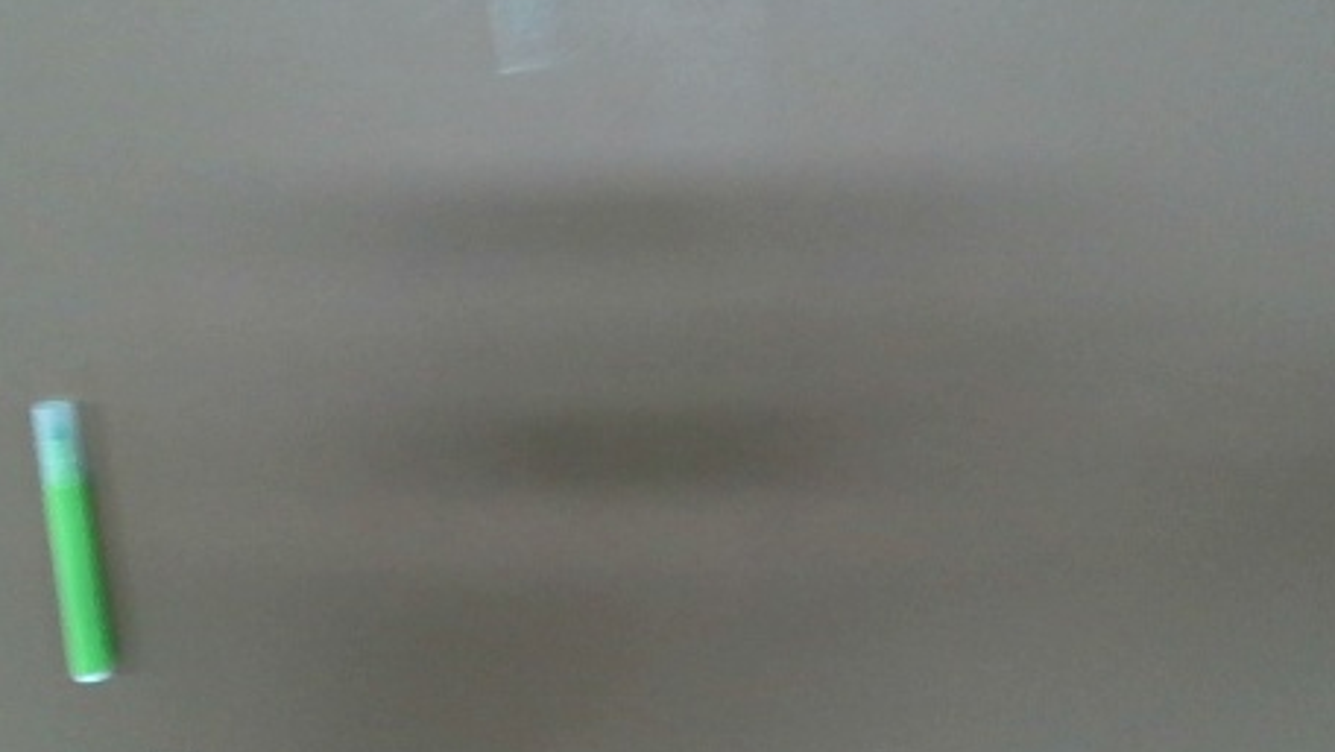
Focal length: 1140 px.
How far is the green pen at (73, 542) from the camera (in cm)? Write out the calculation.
True size: about 13.1 cm
Edge pixels: (52, 402), (94, 680)
Size in the image = sqrt((94 - 52)^2 + (680 - 402)^2) = 281 px
Distance from the camera = focal length * true size / size in the image = 1140 * 13.1 / 281 = 53.1 cm
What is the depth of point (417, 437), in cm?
48.4
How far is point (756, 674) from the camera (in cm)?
50.6
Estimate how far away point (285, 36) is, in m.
0.441
